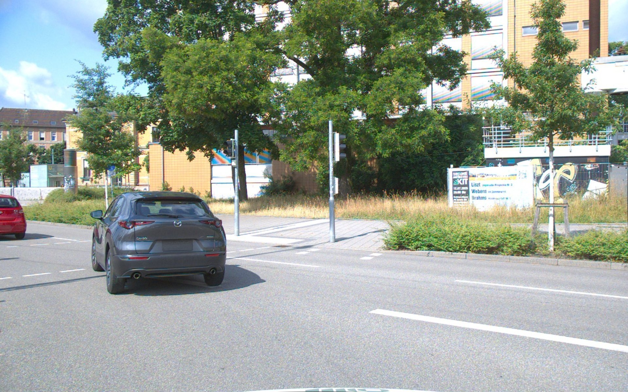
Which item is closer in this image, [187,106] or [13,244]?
[13,244]

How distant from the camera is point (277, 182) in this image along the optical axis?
41356 millimetres

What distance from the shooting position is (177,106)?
76.5 feet

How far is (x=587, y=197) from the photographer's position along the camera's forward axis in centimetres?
1974

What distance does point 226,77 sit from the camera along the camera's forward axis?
23285 millimetres

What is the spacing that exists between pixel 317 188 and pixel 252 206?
42.6 feet

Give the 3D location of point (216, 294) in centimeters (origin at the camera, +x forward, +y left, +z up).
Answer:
(796, 155, -147)

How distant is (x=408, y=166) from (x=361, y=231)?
48.4 ft

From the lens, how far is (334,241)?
15.9 meters

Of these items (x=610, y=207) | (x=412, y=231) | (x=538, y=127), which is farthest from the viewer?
(x=610, y=207)

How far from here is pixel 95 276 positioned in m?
9.83

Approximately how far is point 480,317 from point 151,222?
14.9 ft

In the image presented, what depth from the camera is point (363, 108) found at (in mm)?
25225

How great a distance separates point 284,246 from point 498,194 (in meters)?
10.4

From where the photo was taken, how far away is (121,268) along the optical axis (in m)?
7.28

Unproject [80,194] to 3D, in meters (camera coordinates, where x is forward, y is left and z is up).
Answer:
(42.18, 19.03, -0.10)

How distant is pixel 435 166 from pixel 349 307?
24.1m

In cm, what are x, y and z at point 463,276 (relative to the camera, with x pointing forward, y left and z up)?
(979, -268, -148)

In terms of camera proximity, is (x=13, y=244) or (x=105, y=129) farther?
(x=105, y=129)

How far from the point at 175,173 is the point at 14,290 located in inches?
1499

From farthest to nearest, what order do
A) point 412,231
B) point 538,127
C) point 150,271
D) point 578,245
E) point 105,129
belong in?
1. point 105,129
2. point 412,231
3. point 538,127
4. point 578,245
5. point 150,271

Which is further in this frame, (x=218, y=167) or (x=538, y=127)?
(x=218, y=167)

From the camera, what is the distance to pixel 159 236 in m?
7.46
